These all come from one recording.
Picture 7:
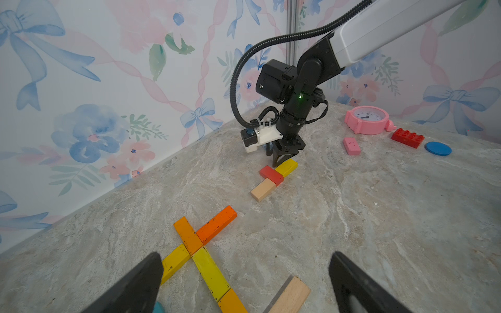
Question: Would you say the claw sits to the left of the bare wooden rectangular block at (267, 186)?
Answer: Yes.

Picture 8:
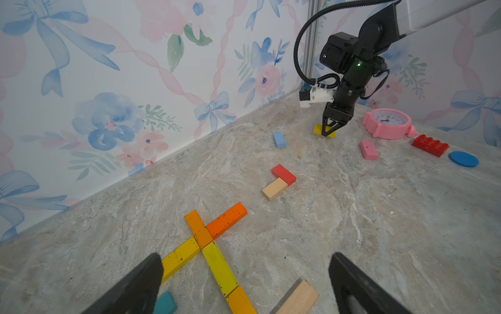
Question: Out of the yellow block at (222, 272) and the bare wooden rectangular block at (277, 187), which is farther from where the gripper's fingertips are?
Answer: bare wooden rectangular block

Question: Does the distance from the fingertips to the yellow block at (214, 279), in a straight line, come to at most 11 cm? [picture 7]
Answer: No.

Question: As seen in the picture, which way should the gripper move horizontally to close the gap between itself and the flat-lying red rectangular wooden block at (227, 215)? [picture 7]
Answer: left

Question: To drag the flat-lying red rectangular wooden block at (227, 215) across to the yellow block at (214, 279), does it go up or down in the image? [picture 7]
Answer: down

